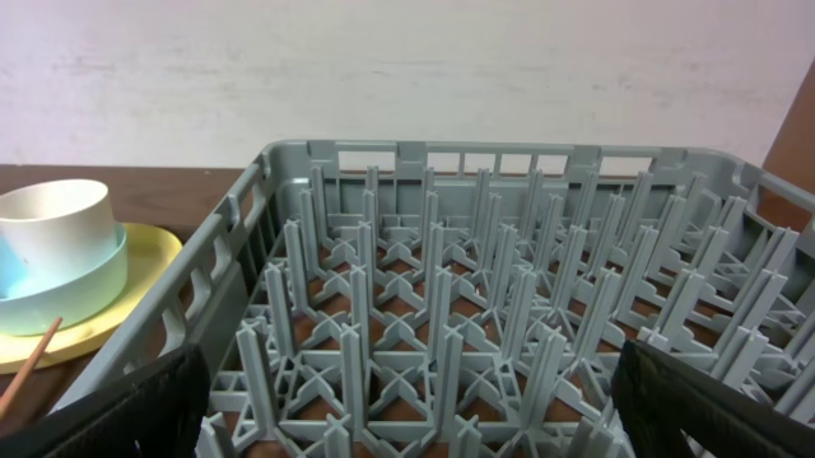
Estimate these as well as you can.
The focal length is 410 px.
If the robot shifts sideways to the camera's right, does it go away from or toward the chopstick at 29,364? away from
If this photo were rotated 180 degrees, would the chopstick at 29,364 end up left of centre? no
